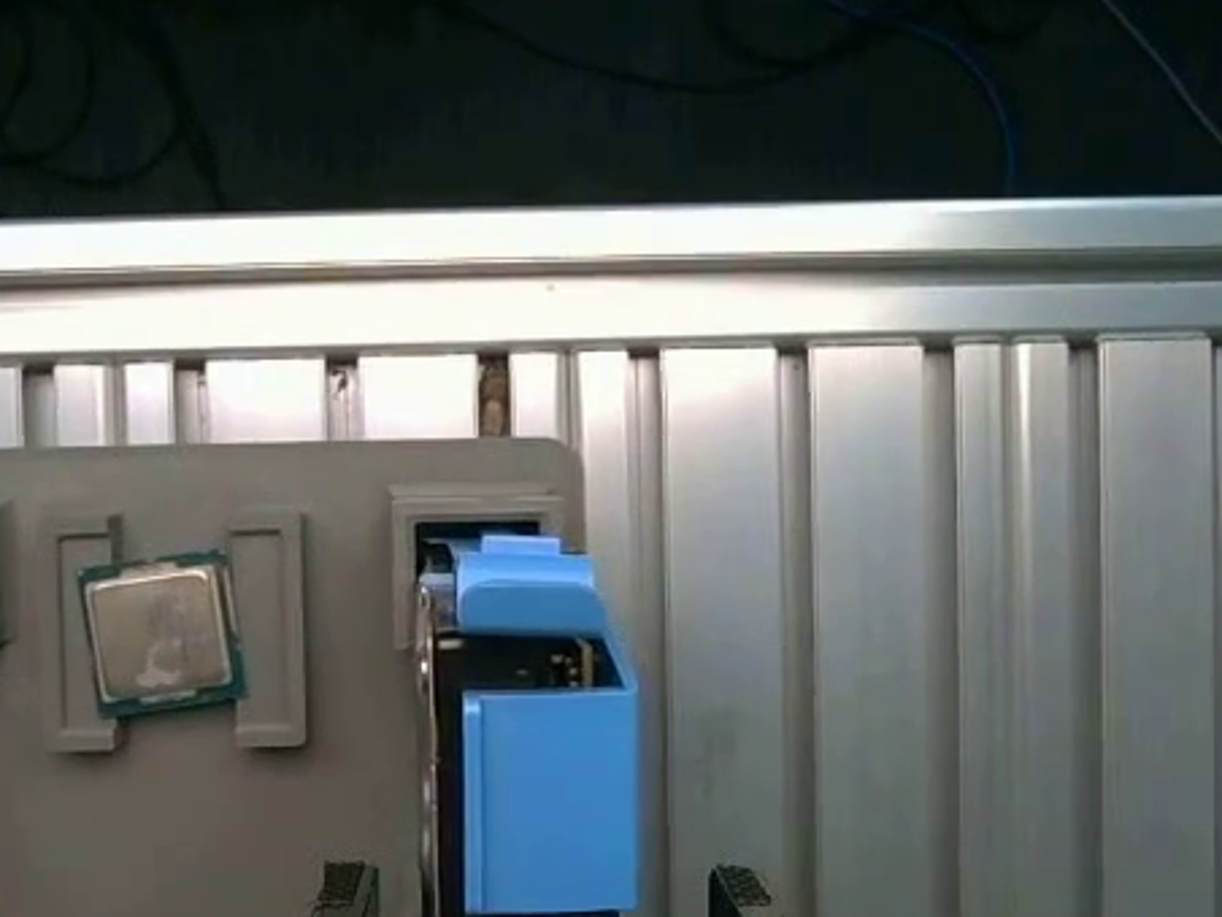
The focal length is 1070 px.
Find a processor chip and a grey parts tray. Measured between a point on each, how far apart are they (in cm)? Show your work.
Processor chip: pixel (163, 639), depth ≈ 26.1 cm
Grey parts tray: pixel (158, 845), depth ≈ 27.4 cm
Difference across the image ≈ 5.5 cm
Depth difference = 27.4 - 26.1 = 1.3 cm
Distance = √(difference across the image² + depth difference²) = √(5.5² + 1.3²) = 5.7 cm
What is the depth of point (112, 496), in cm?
27.0
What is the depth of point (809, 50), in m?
1.120
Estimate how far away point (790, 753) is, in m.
0.287
